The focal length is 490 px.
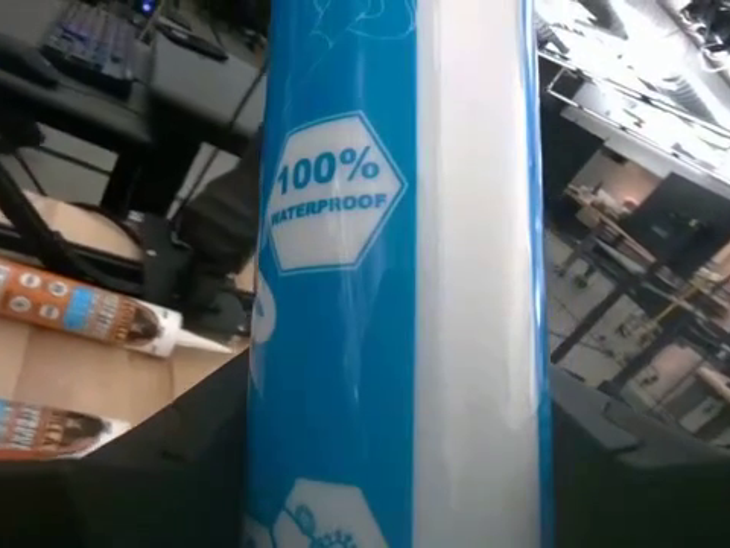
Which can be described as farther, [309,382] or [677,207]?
[677,207]

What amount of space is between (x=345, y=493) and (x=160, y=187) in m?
0.870

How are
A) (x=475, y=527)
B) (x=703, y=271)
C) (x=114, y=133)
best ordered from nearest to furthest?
(x=475, y=527) < (x=114, y=133) < (x=703, y=271)

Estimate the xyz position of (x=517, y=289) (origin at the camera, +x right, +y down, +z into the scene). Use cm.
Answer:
(2.1, 0.2, 6.9)

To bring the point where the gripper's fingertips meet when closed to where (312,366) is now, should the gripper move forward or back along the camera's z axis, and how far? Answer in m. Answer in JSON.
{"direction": "back", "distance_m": 0.043}

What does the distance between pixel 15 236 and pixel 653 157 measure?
5411mm

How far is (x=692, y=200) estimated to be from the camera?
2.695 metres

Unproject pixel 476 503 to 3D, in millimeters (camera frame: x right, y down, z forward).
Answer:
(14, 29, 62)

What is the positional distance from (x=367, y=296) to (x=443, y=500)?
0.027m

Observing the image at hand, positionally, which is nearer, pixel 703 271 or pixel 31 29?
pixel 31 29

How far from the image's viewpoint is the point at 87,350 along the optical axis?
45.7 centimetres

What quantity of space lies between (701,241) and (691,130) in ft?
8.720

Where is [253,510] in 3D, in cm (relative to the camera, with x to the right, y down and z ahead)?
(-1.6, 3.5, 7.1)

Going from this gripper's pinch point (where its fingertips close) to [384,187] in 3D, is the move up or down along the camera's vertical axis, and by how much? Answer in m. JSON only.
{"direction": "up", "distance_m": 0.030}

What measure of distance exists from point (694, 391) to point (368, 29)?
3.039 metres

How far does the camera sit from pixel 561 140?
525.0 cm

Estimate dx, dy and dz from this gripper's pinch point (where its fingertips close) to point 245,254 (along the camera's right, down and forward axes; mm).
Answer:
(-136, -40, 433)

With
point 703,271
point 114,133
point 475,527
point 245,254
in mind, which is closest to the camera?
point 475,527

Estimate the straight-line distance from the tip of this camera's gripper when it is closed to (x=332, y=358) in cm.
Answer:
4.5

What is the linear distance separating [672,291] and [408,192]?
3.044m

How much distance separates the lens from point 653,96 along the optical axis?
4828mm

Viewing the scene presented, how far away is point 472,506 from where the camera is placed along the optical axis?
62 mm

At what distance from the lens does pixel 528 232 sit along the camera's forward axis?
2.81 inches

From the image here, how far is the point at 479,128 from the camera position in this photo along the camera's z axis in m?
0.070

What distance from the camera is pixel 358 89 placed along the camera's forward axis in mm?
70

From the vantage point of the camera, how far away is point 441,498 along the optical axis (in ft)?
0.201

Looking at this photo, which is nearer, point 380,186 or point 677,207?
point 380,186
